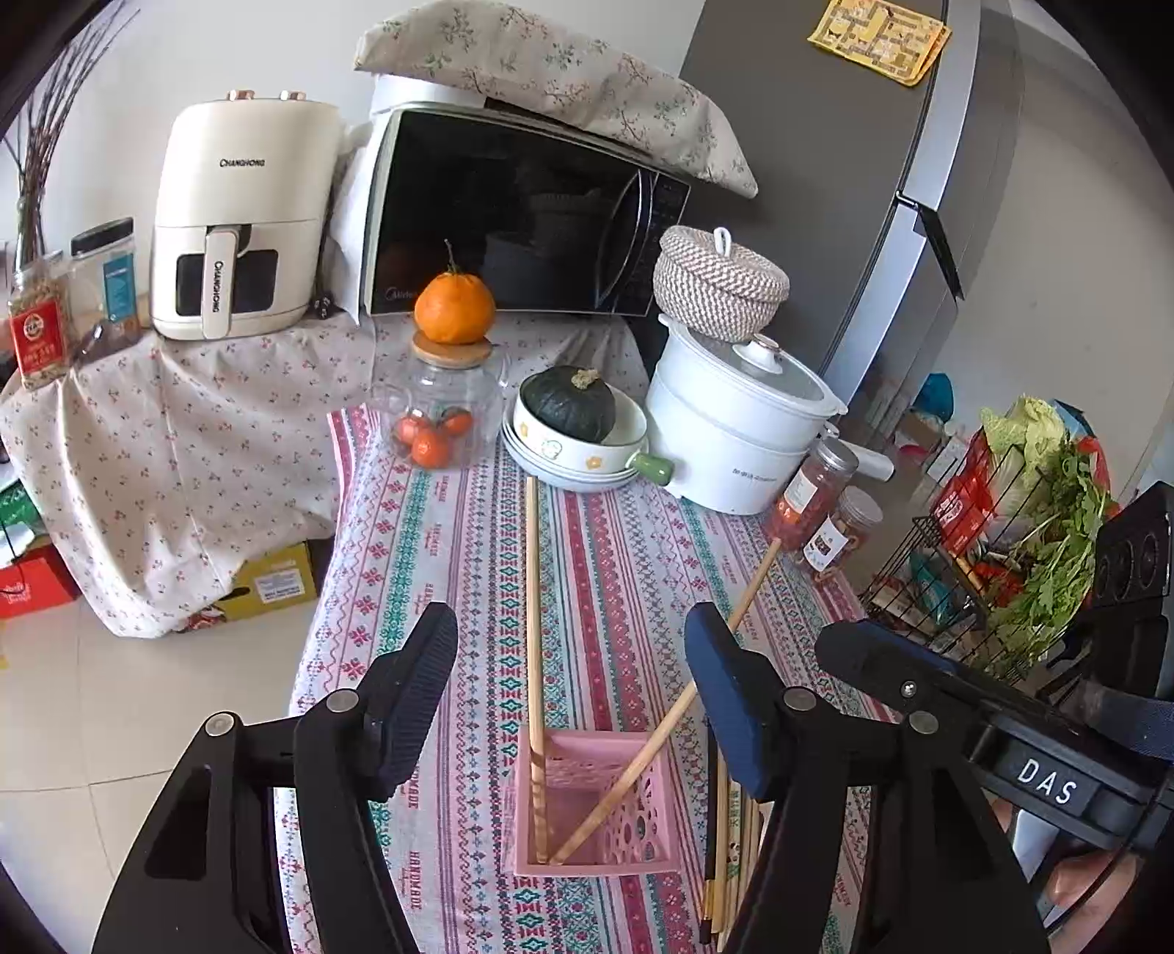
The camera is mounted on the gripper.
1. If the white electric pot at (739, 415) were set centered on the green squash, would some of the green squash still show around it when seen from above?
no
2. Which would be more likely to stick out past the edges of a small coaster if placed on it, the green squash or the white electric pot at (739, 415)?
the white electric pot
